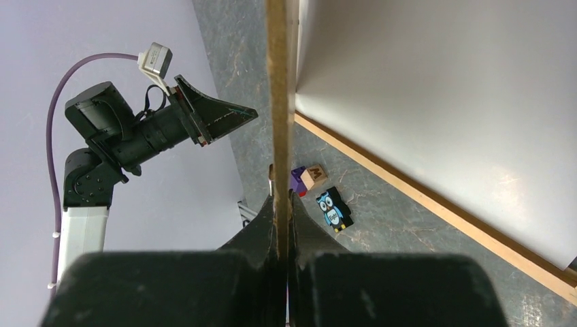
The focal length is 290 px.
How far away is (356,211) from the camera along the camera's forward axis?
469 mm

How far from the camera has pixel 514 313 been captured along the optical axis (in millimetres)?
301

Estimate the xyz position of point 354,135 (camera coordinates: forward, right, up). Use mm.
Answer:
(420, 97, 42)

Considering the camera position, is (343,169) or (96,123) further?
(343,169)

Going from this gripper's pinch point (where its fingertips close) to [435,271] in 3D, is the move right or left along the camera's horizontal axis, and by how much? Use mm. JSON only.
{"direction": "right", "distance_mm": 18}

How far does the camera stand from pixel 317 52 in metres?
0.434

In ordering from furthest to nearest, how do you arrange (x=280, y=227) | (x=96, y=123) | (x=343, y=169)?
(x=343, y=169) > (x=96, y=123) > (x=280, y=227)

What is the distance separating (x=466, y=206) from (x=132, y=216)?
831mm

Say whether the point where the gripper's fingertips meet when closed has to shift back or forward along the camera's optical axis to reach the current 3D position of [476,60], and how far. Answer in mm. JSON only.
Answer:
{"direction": "forward", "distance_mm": 110}

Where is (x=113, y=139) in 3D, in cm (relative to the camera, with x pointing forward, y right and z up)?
(41.1, -24.4, 3.6)

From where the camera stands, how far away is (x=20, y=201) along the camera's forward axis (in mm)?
710

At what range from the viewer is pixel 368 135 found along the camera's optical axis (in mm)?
398

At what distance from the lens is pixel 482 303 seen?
0.030 m

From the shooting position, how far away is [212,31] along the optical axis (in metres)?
0.741

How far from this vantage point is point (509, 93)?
9.66 inches

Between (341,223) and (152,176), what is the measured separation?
615mm

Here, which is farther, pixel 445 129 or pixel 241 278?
pixel 445 129

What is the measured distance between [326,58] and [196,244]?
746 mm

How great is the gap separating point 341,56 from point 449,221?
0.244m

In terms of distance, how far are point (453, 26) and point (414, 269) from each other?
0.305 m

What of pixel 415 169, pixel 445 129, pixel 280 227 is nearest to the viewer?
pixel 280 227

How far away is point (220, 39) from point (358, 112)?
474 millimetres

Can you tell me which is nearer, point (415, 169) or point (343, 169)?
point (415, 169)

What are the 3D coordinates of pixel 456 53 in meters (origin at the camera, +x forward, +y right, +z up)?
(0.272, 0.158, 0.103)

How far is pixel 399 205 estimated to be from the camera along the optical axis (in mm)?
391

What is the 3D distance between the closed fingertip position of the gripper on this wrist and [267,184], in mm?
598

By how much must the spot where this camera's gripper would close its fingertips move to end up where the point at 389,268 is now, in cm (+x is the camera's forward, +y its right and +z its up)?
(-11.7, 1.3, 0.5)
